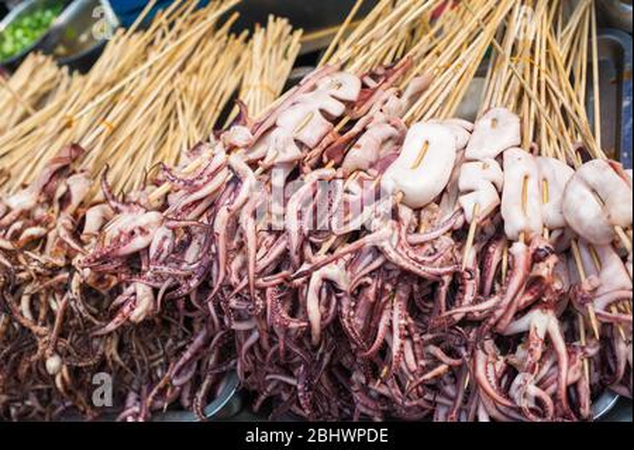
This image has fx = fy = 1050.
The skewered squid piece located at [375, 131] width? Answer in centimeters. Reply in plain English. The skewered squid piece located at [375, 131]: about 4.7 cm.
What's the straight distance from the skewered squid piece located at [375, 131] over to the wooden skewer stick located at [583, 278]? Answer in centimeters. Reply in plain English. approx 22.4 cm
